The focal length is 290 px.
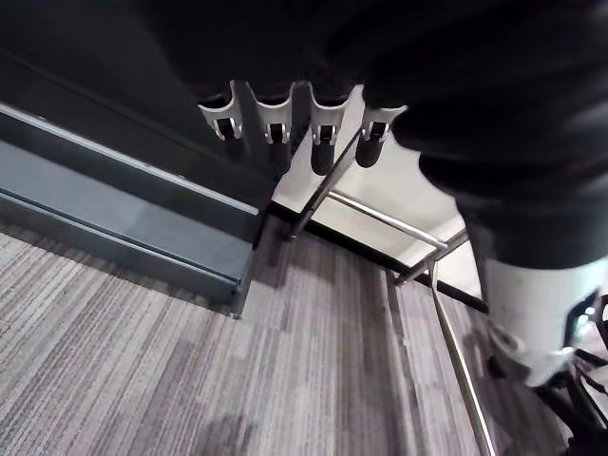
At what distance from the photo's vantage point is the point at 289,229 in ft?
3.044

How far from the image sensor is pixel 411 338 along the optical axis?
0.893 metres

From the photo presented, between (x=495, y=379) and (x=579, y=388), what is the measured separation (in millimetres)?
226

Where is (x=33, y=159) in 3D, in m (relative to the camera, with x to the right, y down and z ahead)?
(-0.501, -0.137, 0.511)

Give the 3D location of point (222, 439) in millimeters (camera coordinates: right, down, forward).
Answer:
(-154, 348, 491)

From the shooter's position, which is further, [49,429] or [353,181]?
[353,181]

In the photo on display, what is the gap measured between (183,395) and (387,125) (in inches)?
22.20

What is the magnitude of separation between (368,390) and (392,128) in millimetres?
750

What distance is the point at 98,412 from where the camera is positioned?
440 mm

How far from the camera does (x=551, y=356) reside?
0.346ft

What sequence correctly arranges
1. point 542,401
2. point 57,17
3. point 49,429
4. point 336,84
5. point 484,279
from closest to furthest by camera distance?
point 336,84 → point 484,279 → point 49,429 → point 57,17 → point 542,401

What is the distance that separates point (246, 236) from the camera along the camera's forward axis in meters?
0.638

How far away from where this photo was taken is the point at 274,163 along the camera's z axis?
171 mm

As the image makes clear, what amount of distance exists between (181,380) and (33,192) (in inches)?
16.06

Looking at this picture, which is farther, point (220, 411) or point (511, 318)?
point (220, 411)

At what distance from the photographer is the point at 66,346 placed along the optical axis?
47.5cm

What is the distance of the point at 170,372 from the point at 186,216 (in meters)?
0.299

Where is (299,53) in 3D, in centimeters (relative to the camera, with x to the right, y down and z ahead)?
(-0.3, -4.4, 6.9)

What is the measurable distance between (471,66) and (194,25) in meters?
0.062

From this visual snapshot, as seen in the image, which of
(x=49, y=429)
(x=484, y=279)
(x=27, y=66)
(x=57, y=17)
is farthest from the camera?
(x=27, y=66)

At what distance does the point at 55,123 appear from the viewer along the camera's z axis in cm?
57.1

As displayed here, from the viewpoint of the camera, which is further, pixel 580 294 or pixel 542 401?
pixel 542 401

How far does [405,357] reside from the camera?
831mm
